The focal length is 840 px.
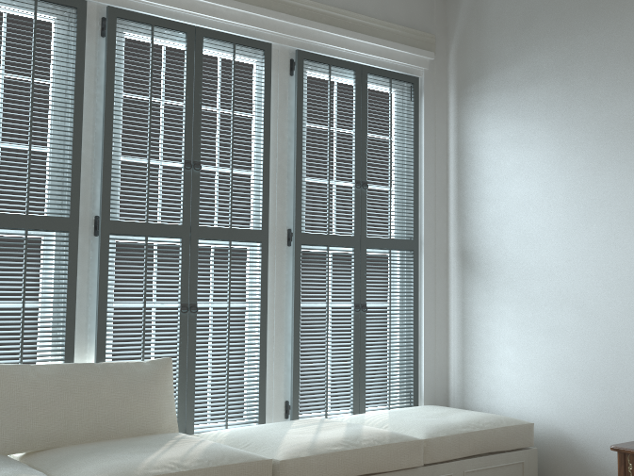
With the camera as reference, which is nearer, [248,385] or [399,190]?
[248,385]

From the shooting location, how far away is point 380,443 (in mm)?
3602

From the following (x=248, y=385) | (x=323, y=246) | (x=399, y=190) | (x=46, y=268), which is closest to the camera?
(x=46, y=268)

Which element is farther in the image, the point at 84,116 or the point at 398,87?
the point at 398,87

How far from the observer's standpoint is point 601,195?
161 inches

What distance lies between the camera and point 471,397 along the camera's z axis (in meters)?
4.74

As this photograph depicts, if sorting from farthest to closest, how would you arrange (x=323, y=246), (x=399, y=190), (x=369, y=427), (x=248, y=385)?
(x=399, y=190)
(x=323, y=246)
(x=248, y=385)
(x=369, y=427)

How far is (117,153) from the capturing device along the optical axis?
3859 millimetres

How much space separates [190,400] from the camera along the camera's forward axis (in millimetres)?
3930

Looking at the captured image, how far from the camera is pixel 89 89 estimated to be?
3.79 m

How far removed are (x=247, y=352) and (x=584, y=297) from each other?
1705mm

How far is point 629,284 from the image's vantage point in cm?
392

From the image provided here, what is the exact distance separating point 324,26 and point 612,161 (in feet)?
5.48

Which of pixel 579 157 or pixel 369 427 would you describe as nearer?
pixel 369 427

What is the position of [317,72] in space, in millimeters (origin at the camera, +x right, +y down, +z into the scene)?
(1, -901, 4536)

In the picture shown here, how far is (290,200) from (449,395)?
60.3 inches

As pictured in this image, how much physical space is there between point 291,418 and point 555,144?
1.97 meters

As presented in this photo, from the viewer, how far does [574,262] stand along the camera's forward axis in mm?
4195

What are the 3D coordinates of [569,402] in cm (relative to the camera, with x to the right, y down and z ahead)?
(128, 84, 418)

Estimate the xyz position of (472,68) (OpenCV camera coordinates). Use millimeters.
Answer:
(915, -999, 4858)

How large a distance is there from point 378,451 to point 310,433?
1.08 feet

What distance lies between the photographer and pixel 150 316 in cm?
384

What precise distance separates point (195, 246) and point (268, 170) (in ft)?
1.85
